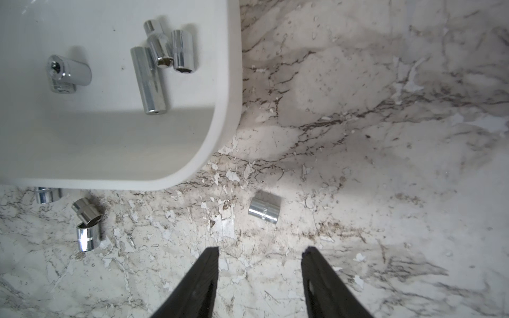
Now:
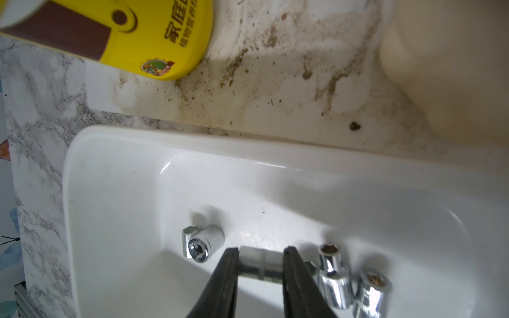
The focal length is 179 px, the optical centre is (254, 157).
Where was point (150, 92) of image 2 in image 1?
out of view
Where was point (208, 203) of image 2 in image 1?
[71, 42]
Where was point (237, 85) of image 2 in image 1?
out of view
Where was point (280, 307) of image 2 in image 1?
[140, 108]
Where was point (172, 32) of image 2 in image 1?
out of view
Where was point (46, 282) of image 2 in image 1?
out of view
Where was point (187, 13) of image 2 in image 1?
out of view
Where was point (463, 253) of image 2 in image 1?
out of view
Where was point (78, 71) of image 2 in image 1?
out of view
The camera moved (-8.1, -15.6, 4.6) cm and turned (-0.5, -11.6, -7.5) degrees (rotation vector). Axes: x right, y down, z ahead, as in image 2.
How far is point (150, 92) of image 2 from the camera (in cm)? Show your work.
Same point in image 1: out of view, so can't triangulate
Depth ≈ 14.2 cm
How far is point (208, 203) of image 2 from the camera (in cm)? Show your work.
Same point in image 1: (71, 42)
Lens distortion: small, but non-square pixels can throw off triangulation
Depth ≈ 14.7 cm
